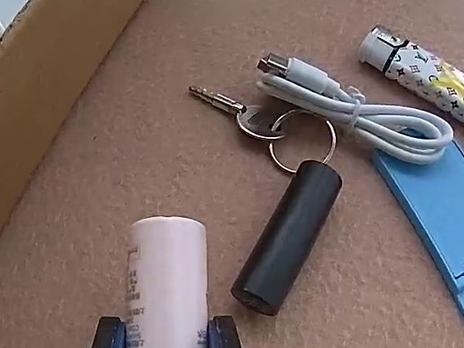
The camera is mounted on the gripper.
Suppose the patterned lighter gets flicked horizontally so it crosses the whole picture before leaving. Does it go right or left?
a. left
b. right
Answer: a
Measuring how far the black cylinder at 287,239 is from the patterned lighter, with the tape's end hooked on the patterned lighter, which way does the tape run across the photo: left or right?
a. right
b. left
Answer: b
